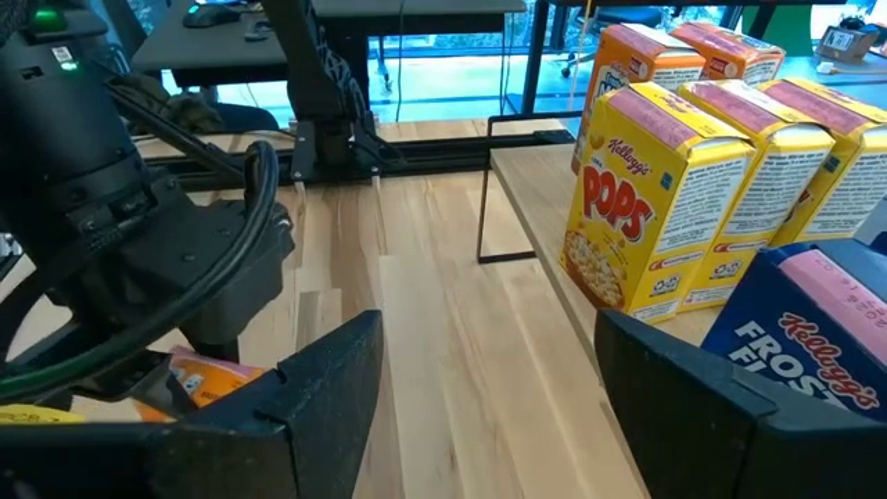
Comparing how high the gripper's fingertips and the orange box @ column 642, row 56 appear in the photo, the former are lower.
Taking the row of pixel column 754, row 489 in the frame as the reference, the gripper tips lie above it.
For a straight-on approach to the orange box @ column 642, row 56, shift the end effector 0.118m right and 0.072m up.
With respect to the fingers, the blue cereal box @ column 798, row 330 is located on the right.
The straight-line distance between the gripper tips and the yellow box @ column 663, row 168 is 0.143m.
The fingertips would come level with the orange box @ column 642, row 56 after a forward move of 0.236m.
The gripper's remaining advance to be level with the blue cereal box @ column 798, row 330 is 0.022m.
